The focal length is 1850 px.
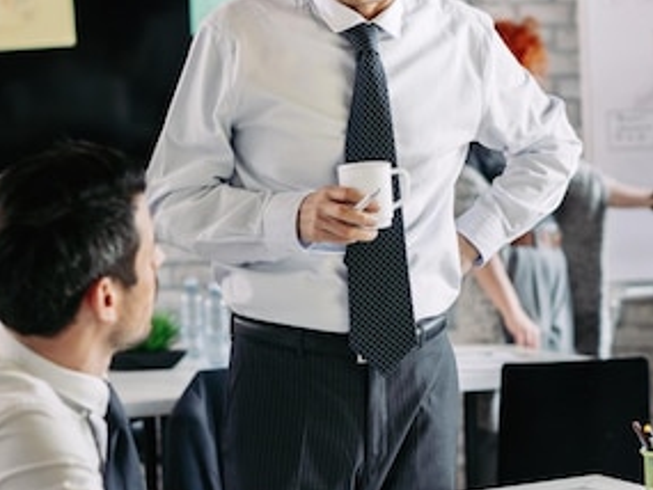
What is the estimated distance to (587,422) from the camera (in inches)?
146

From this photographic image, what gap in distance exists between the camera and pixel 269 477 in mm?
2948

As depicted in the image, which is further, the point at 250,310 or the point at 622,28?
the point at 622,28

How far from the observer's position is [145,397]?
13.7 feet

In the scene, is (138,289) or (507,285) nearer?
(138,289)

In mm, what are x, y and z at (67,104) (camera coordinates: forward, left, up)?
(6563, 913, 497)

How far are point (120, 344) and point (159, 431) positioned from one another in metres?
2.73

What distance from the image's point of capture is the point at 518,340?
195 inches

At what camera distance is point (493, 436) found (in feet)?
16.2

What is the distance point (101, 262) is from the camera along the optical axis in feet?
6.21

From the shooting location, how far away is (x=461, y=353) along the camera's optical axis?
4836 millimetres

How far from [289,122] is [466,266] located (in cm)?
45

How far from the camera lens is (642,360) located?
148 inches

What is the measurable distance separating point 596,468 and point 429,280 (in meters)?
0.87

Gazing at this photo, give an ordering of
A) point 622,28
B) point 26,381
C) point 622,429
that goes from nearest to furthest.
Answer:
point 26,381 → point 622,429 → point 622,28

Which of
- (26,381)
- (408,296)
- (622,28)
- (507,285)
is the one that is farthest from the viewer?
(622,28)

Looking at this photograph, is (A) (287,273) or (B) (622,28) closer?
(A) (287,273)

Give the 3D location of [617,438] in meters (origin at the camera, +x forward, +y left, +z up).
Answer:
(3.75, -0.59, -0.39)

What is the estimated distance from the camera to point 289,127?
301cm

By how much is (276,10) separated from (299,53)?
0.09m

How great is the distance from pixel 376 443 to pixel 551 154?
2.42ft

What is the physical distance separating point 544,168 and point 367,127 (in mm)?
513

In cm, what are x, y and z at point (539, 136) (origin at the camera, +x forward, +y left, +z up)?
(336, -39, 20)
